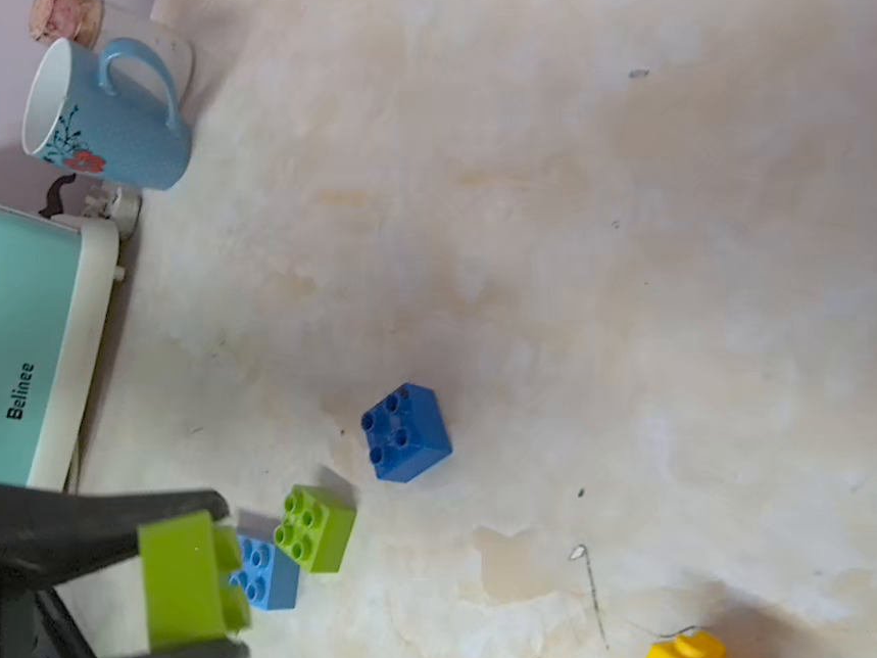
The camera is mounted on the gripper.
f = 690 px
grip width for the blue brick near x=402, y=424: 3.7 centimeters
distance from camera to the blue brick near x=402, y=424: 31.1 centimeters
